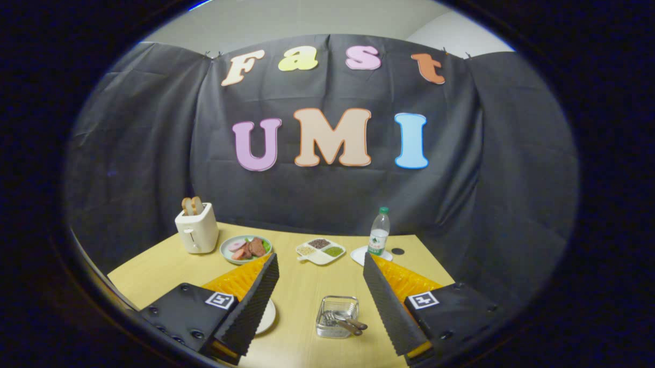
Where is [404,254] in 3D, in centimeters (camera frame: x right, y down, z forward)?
(29.8, 30.7, 57.7)

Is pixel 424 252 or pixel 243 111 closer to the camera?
pixel 424 252

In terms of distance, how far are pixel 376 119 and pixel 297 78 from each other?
496 millimetres

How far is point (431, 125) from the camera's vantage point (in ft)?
2.372

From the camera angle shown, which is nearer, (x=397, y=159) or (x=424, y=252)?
(x=424, y=252)

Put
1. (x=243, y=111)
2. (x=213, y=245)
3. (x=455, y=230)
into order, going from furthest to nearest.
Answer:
(x=243, y=111) → (x=455, y=230) → (x=213, y=245)

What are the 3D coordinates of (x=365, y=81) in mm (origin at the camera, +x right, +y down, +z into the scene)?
(193, -603, 744)

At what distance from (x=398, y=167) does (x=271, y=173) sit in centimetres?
62.5

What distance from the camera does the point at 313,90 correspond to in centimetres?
78.3

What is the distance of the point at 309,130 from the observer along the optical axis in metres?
0.811

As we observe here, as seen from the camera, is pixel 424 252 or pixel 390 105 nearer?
pixel 424 252

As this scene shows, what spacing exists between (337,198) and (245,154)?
1.806 ft

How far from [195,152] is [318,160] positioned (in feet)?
2.756

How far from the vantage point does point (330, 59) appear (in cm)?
74.4

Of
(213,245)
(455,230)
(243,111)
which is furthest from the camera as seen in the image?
(243,111)

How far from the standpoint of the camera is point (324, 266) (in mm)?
537

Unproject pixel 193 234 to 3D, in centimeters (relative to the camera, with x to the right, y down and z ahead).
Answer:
(-49.2, 20.7, 48.0)

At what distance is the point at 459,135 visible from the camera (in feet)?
2.207

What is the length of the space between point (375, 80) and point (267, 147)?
2.275 ft

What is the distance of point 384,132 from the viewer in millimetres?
768

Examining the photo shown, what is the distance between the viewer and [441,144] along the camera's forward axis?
0.718m

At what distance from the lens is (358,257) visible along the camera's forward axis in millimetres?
583

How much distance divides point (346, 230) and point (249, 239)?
18.40 inches
